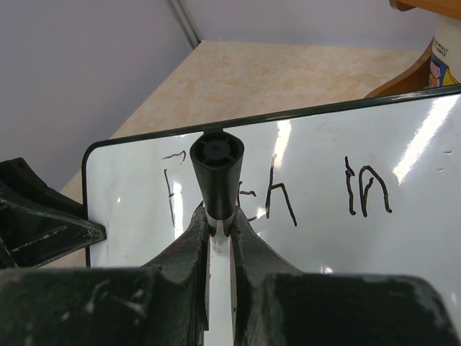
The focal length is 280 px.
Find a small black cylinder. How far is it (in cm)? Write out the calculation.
Location: (217, 153)
Edge pixels: (194, 171), (239, 177)
Span in pixels = sqrt((239 - 194)**2 + (177 - 171)**2) = 45 px
Real span ~ 1.3 cm
Depth = focal length * real span / span in pixels = 280 * 1.3 / 45 = 8.1 cm
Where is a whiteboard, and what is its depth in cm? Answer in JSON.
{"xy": [399, 230], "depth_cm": 17.0}
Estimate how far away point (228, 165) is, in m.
0.075
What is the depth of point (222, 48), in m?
0.669
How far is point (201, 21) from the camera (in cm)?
70.6
